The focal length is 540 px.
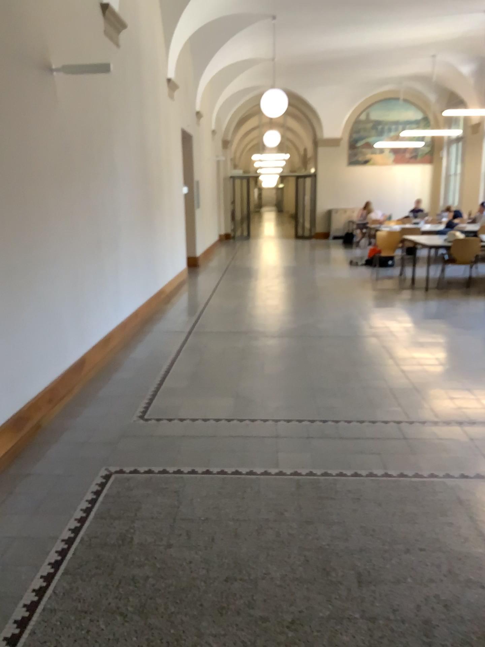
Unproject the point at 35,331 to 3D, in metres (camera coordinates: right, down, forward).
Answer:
(-1.37, 0.10, 3.62)

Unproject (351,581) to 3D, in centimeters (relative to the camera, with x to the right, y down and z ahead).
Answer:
(43, 105, 215)

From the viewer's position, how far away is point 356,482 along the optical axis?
287cm

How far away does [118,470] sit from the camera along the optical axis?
9.94 ft

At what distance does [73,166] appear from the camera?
431 cm

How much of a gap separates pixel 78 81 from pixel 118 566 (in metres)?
3.78

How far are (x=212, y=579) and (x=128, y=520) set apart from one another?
57 centimetres

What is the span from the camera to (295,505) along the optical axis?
105 inches

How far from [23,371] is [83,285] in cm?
124

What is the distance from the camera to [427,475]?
294 centimetres

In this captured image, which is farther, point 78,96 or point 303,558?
point 78,96

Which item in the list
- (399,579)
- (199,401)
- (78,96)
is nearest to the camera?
(399,579)

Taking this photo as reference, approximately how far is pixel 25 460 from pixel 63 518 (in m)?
0.74

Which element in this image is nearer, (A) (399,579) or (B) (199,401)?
(A) (399,579)

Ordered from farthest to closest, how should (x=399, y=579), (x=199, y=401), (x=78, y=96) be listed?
(x=78, y=96)
(x=199, y=401)
(x=399, y=579)

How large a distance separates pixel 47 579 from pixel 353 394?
2.58m

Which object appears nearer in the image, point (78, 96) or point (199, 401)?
point (199, 401)

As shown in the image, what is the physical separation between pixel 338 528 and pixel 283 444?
0.88 m

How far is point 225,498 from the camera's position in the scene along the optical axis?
2.74 meters

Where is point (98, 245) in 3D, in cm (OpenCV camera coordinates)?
(-130, -65, 493)

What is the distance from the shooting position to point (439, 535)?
2.42m

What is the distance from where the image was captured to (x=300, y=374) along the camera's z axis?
459 cm

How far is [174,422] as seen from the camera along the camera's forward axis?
367cm
